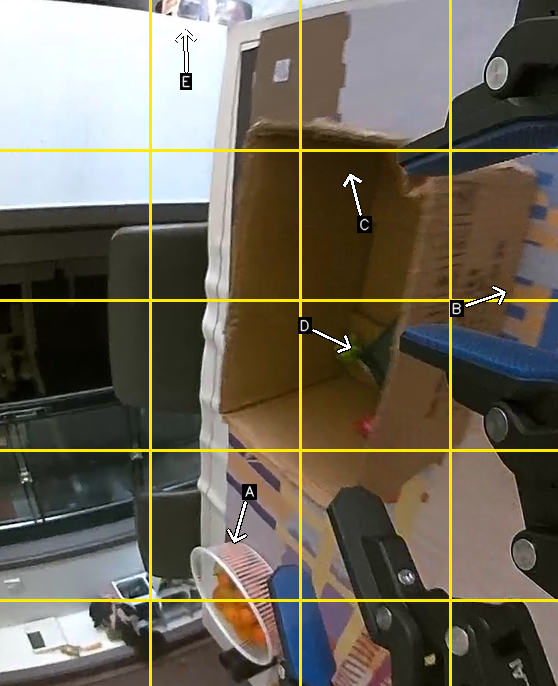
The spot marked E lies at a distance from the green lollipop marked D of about 1.234 meters.
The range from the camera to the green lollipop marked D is 0.411 meters.
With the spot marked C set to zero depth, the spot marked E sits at 0.785 meters.
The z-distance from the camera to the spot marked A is 0.803 meters.
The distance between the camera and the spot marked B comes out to 0.289 meters.
